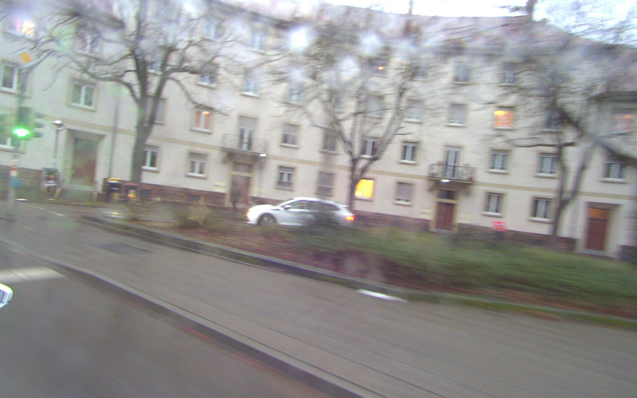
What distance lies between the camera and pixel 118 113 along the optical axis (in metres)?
20.4

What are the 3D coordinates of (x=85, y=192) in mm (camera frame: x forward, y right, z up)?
(19819, -14205, 912)

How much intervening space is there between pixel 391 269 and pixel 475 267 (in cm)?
139

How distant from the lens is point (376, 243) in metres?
6.32

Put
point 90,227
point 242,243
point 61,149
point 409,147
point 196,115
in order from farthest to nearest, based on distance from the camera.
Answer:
1. point 409,147
2. point 196,115
3. point 61,149
4. point 90,227
5. point 242,243

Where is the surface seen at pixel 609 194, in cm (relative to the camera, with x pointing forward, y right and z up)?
(2125, 1881, 87)

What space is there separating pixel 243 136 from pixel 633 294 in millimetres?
26502

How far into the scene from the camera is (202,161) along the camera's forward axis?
74.5 feet

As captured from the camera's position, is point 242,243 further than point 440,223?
No

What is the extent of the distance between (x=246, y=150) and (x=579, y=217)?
76.1 ft

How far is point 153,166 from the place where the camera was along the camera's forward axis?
21.8 metres

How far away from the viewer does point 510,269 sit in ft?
19.1

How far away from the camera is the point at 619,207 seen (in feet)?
69.7

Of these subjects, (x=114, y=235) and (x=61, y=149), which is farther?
(x=61, y=149)

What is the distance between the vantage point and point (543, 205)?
22.8 m

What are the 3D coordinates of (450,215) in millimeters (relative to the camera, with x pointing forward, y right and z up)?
(24418, 9748, -509)

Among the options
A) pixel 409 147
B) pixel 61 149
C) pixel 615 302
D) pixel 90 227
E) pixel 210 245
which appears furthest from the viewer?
pixel 409 147

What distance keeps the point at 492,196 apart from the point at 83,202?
1004 inches

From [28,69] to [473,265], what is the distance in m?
11.8

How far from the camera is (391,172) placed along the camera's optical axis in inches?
970

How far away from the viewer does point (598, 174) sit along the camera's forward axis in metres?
21.5

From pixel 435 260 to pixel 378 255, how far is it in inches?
42.1

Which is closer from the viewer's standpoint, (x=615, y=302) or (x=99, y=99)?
(x=615, y=302)
